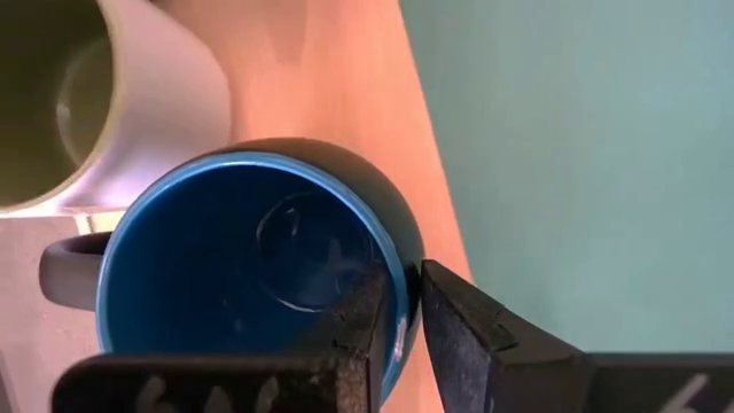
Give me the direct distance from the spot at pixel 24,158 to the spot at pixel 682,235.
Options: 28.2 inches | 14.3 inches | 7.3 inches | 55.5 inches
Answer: 14.3 inches
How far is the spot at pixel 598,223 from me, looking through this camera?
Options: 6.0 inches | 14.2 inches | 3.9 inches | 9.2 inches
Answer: 9.2 inches
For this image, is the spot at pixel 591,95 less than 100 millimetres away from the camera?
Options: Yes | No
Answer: No
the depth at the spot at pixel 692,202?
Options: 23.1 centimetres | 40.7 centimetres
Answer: 23.1 centimetres
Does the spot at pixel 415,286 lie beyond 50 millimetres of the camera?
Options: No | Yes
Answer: Yes
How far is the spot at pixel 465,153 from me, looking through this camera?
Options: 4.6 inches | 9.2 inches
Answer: 9.2 inches
